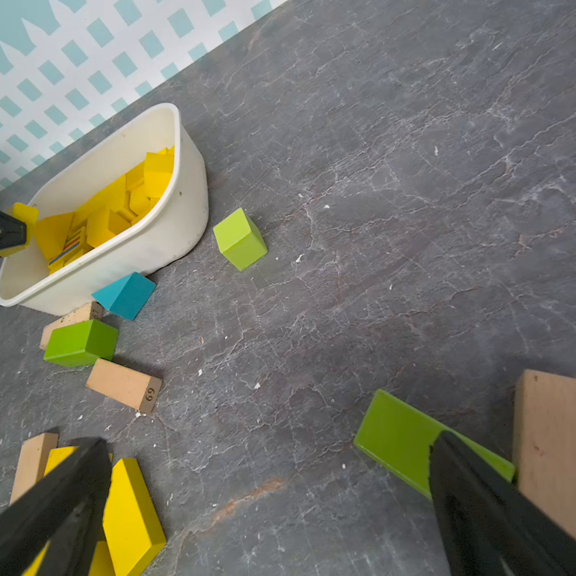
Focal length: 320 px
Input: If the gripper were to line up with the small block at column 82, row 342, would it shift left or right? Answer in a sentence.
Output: From the hand's current position, the small block at column 82, row 342 is to the left.
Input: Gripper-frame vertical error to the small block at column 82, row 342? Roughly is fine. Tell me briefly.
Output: You'd move 89 mm down.
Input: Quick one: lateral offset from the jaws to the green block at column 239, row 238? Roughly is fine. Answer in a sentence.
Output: The left/right gap between the gripper fingers and the green block at column 239, row 238 measures 22 mm to the left.
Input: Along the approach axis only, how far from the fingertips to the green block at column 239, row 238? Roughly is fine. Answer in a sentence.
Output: The axial distance from the jaws to the green block at column 239, row 238 is 176 mm.
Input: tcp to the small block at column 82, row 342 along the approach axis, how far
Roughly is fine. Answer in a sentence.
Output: For the fingertips to be even with the small block at column 82, row 342, the arm must advance 171 mm.
